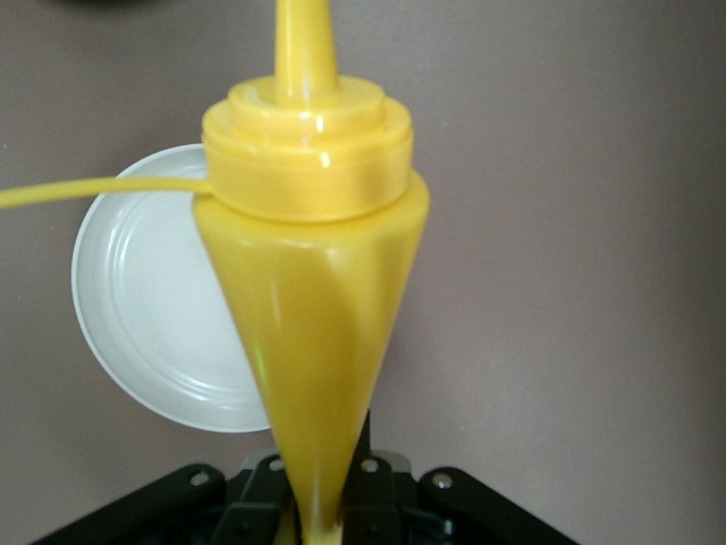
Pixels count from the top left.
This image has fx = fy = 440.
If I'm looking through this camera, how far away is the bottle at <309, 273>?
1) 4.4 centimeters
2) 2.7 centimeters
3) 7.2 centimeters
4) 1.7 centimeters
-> 3
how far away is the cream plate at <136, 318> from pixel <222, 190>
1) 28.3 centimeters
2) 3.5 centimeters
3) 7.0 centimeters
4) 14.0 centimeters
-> 1
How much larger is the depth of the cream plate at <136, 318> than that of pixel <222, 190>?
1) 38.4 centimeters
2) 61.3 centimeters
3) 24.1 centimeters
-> 3
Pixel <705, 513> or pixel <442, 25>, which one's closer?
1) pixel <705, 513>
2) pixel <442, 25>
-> 2
